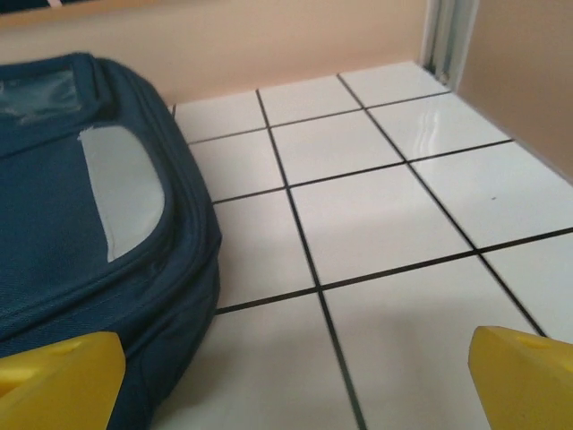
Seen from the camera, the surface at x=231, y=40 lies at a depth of 40.7 cm.
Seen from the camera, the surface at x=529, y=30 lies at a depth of 33.2 cm.
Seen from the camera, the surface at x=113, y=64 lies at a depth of 29.2 cm.
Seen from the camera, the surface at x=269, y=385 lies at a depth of 17.2 cm.
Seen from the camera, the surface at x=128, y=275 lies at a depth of 15.4 cm.
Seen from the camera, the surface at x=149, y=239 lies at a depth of 16.2 cm.
